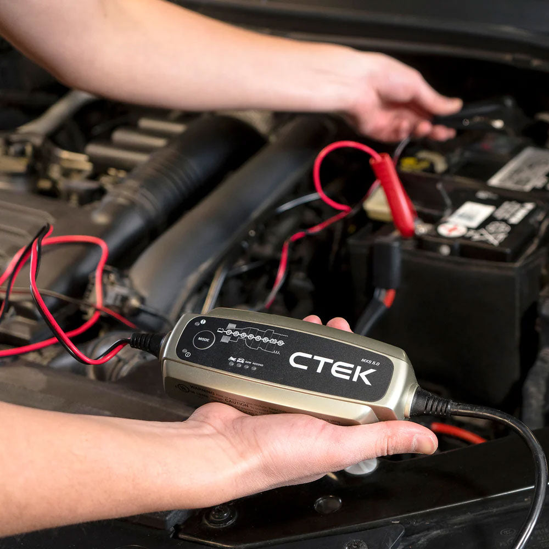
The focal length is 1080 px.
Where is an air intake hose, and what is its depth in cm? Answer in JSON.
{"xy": [227, 216], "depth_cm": 136.2}
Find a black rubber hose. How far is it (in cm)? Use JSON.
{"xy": [145, 201], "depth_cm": 140.5}
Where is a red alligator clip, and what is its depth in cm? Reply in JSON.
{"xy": [395, 194], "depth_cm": 125.8}
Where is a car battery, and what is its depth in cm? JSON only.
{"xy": [485, 227], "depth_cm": 122.9}
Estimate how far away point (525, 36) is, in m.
1.333
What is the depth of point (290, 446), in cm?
94.0
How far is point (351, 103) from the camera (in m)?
1.385
